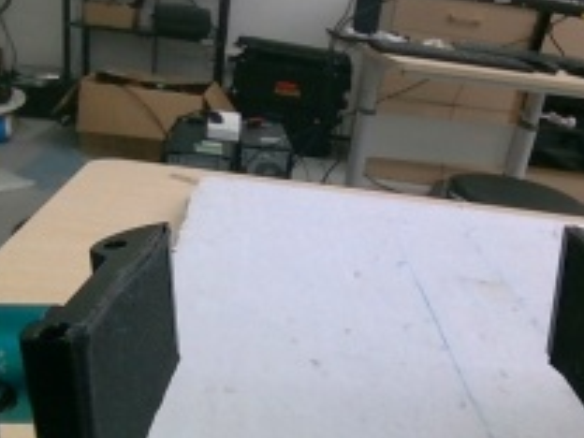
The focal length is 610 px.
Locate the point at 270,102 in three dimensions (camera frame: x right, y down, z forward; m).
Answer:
(-0.097, -0.544, 2.886)

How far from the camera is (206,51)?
10.413 ft

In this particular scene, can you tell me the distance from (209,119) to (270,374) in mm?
1615

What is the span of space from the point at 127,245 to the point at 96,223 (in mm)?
325

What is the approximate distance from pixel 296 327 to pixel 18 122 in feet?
9.805

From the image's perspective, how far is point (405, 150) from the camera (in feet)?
6.916

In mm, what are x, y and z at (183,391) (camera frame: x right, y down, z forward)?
(-39, 63, 221)

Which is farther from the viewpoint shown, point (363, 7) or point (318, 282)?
point (363, 7)

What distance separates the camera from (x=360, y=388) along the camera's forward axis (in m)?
0.235

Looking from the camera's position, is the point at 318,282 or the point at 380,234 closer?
the point at 318,282

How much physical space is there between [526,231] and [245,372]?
0.275 meters

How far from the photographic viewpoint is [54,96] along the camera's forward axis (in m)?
2.992

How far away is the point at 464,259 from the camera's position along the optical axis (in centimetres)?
37.0

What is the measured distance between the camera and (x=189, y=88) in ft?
8.874

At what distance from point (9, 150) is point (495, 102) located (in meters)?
2.056

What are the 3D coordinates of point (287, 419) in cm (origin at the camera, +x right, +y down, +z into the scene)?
(-0.1, 7.1, 21.4)

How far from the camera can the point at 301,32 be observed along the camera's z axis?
320.9 cm

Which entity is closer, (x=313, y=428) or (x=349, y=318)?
(x=313, y=428)

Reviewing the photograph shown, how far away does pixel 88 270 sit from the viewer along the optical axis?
0.342 meters

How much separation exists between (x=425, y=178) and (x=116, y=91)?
1289 mm

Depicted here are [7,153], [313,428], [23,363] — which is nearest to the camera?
[23,363]

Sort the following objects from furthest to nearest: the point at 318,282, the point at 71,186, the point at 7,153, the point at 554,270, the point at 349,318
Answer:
1. the point at 7,153
2. the point at 71,186
3. the point at 554,270
4. the point at 318,282
5. the point at 349,318

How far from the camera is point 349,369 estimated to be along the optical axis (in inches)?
9.76
